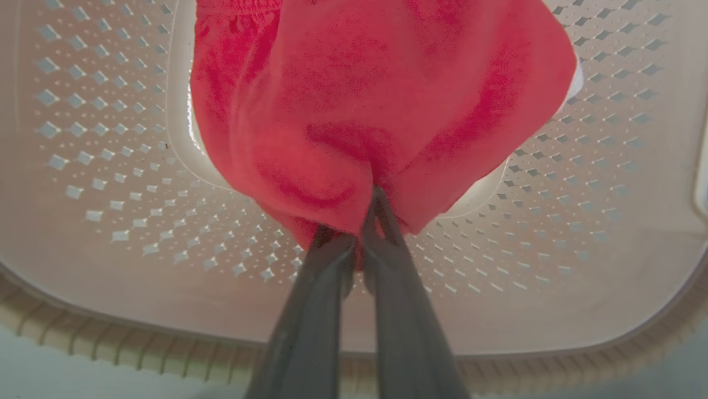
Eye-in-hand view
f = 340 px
> The point at x=607, y=29 and the point at x=674, y=48: which is further from the camera?
the point at x=607, y=29
> The point at x=55, y=284 and the point at x=666, y=55: which is further from the camera?
the point at x=666, y=55
> how far the point at x=674, y=48 from the point at x=55, y=284
0.277 m
> distance from camera to the point at x=620, y=268?
0.167 m
> What is the distance between the point at x=607, y=29 and the point at x=675, y=118, measured point to point?
0.071 m
